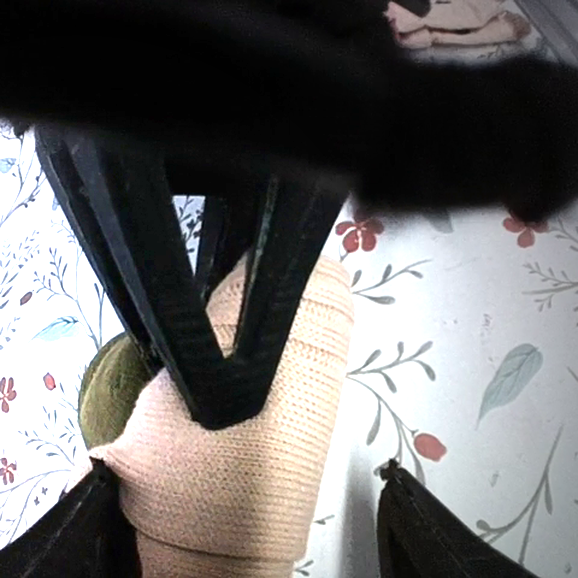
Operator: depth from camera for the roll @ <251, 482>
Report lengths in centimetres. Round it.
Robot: 8 centimeters
